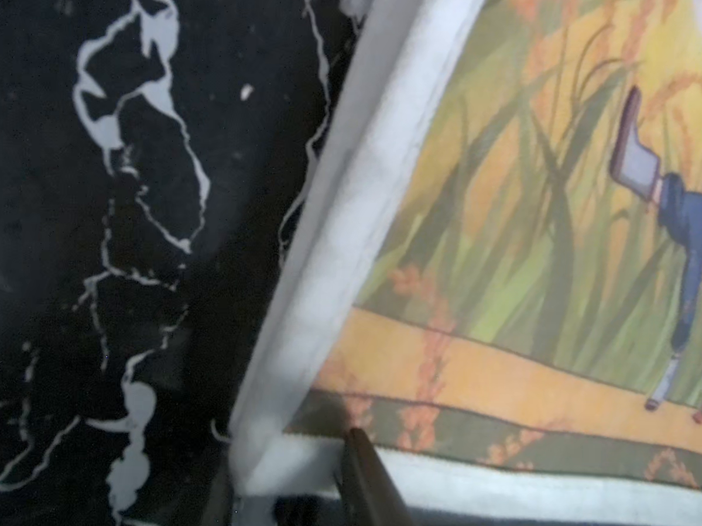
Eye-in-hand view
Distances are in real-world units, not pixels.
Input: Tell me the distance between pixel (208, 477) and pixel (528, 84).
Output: 11.1 centimeters
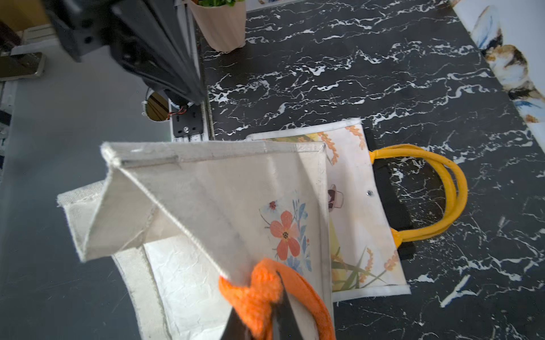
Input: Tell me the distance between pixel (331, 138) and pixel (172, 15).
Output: 34.2 centimeters
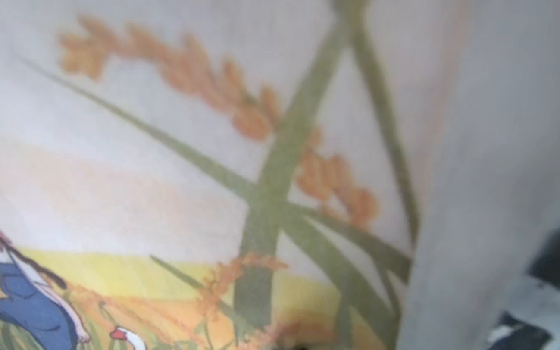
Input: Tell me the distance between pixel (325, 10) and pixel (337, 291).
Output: 6.1 centimeters
